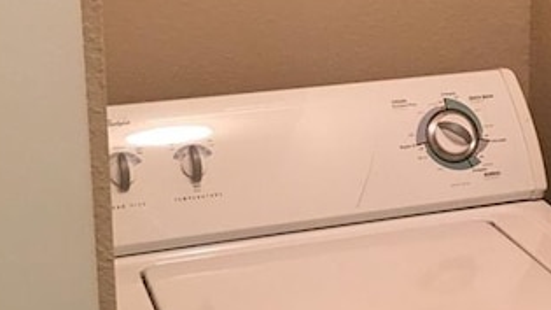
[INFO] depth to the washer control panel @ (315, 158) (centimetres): 195.2
